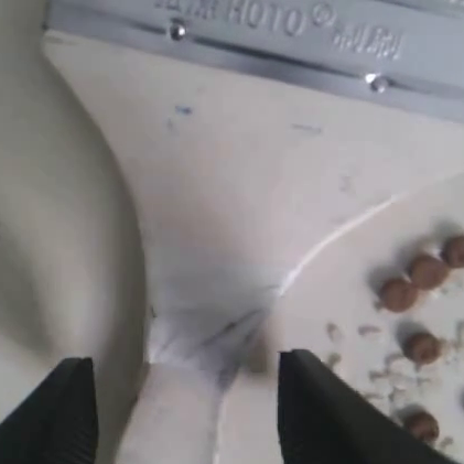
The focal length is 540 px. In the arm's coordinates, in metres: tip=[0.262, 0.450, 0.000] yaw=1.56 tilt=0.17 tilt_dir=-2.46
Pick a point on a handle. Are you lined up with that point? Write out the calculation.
Handle: at (191, 277)
Where the gripper would land: (185, 391)
Gap right in the picture ≈ 0.000 m
Gap up in the picture ≈ 0.026 m
Picture right, in the arm's axes = (cos(yaw), sin(yaw)) = (cos(1.56), sin(1.56)) = (0.011, 1.000)
Picture up, in the arm's axes = (-sin(yaw), cos(yaw)) = (-1.000, 0.011)
Move = gap right × picture right + gap up × picture up = 0.000 × (0.011, 1.000) + 0.026 × (-1.000, 0.011) = (-0.026, 0.000) m
Target = tip + move = (0.262, 0.450) + (-0.026, 0.000) = (0.236, 0.450) m
Distance to move = √((-0.026)² + 0.000²) = 0.026 m
Lined up (within 0.02 m)? 0.026 ≥ 0.02, so no
